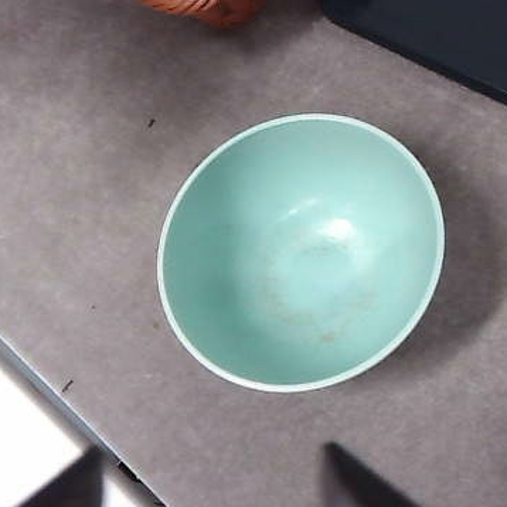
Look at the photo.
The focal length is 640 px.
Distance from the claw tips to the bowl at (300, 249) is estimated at 206 millimetres.
